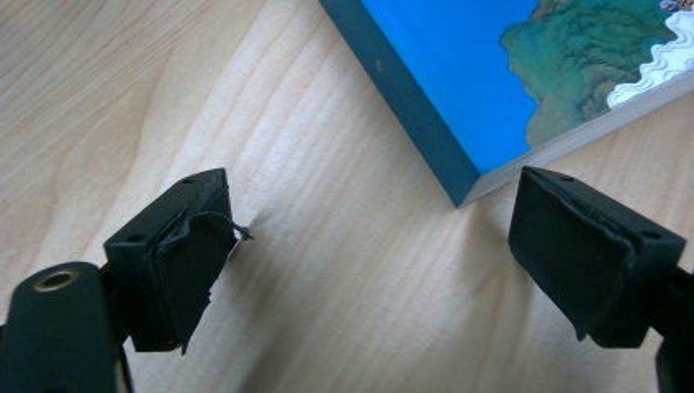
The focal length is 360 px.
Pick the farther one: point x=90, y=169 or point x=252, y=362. point x=90, y=169
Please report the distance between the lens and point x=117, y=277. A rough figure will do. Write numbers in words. six centimetres
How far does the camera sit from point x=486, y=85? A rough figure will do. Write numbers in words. nine centimetres
